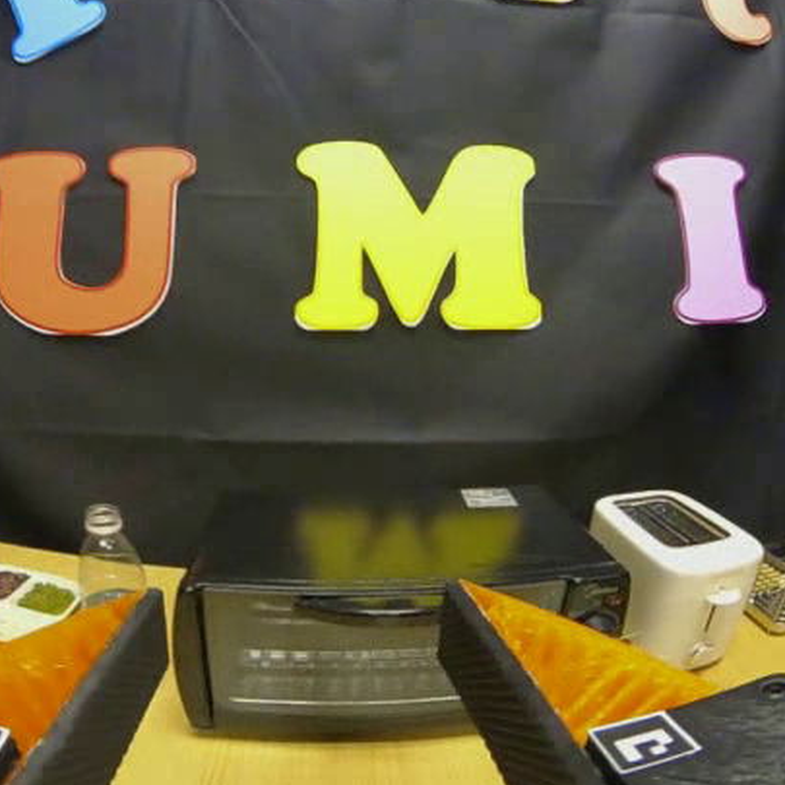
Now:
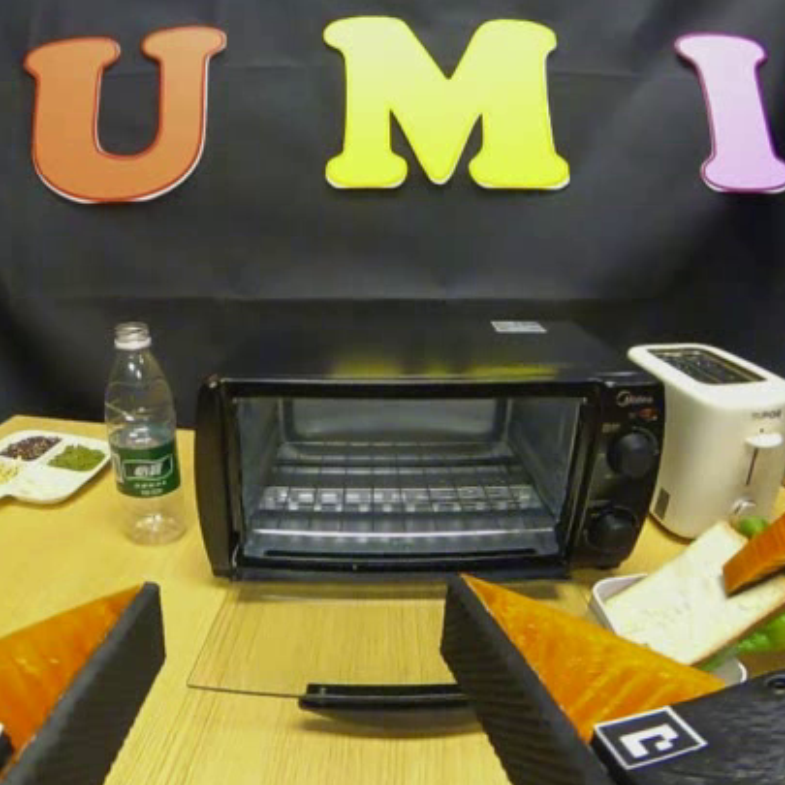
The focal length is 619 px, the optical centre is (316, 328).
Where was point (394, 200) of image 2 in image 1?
[364, 342]
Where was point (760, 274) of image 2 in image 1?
[728, 396]
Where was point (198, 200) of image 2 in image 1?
[163, 337]
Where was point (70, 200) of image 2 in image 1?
[32, 330]
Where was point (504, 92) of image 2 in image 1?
[480, 226]
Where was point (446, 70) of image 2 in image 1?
[421, 203]
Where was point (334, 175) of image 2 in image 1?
[303, 316]
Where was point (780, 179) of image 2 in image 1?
[752, 308]
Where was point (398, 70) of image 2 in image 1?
[372, 204]
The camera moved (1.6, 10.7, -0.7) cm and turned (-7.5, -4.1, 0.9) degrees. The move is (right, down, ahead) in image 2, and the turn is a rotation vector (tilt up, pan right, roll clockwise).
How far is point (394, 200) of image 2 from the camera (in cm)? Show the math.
Same point in image 1: (364, 342)
Lens distortion: too large to triangulate
Depth by eye ~ 83.9 cm
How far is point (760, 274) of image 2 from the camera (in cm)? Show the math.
Same point in image 1: (728, 396)
Lens distortion: too large to triangulate
Depth by eye ~ 76.4 cm
